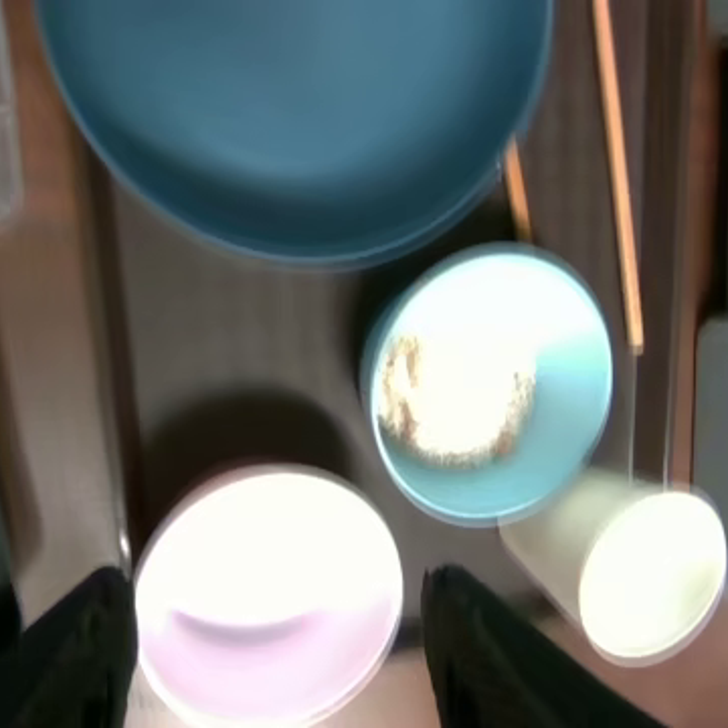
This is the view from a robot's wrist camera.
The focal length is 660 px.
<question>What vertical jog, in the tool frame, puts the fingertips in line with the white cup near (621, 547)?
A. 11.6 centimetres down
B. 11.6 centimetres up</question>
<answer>A.</answer>
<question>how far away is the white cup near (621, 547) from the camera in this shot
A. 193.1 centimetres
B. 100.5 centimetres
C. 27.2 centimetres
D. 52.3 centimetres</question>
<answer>C.</answer>
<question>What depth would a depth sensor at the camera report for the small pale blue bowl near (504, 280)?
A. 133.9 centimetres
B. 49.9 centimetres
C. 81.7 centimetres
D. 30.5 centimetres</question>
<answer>D.</answer>
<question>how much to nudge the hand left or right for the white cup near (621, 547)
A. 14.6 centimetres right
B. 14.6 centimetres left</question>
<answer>A.</answer>
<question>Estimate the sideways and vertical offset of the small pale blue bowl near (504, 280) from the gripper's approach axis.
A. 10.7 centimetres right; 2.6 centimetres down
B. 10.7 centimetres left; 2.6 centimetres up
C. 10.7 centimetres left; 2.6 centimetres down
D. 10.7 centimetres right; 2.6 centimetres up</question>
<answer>A.</answer>
